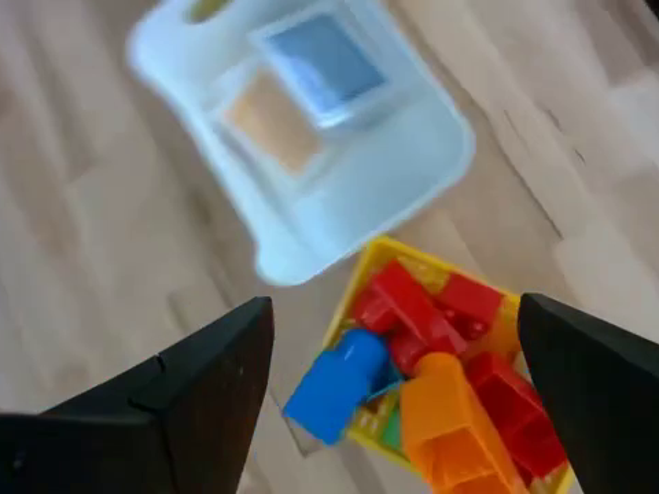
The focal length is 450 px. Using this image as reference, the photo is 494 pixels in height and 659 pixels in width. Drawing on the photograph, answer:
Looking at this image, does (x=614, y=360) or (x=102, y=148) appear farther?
(x=102, y=148)

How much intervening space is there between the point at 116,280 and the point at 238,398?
326 mm

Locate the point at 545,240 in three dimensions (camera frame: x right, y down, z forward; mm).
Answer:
(144, -4, 286)

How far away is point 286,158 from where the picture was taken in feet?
1.028

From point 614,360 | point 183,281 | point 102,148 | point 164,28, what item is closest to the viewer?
point 614,360

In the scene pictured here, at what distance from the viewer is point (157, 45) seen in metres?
0.293

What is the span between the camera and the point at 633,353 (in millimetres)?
69

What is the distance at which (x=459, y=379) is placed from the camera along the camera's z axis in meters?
0.197

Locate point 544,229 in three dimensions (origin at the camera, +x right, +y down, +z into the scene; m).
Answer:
(0.143, -0.011, 0.287)

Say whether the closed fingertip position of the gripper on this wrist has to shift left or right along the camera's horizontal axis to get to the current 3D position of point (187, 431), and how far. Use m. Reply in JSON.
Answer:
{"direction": "left", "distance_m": 0.039}

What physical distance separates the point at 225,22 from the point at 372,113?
118 mm

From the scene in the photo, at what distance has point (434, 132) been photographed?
30.3 cm

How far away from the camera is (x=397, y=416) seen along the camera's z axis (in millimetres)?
240

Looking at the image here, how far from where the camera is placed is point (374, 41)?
11.46 inches

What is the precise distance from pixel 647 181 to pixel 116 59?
41.7cm

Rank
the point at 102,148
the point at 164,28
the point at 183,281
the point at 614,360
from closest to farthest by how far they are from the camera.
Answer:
the point at 614,360 < the point at 164,28 < the point at 183,281 < the point at 102,148

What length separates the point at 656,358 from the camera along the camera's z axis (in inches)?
2.65

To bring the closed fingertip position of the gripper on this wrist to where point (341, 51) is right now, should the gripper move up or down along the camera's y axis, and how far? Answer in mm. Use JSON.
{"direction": "up", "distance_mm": 148}

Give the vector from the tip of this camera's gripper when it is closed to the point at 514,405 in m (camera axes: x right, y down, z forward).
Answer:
(0.074, 0.062, 0.111)

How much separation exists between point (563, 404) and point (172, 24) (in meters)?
0.305

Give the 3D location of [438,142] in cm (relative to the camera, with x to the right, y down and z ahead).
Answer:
(7.5, -7.2, 30.3)

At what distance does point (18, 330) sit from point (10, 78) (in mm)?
221

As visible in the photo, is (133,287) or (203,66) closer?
(203,66)

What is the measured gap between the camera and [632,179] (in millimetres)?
274

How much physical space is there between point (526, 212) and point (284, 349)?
195 mm

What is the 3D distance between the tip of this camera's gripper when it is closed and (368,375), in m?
0.138

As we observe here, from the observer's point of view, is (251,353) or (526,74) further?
(526,74)
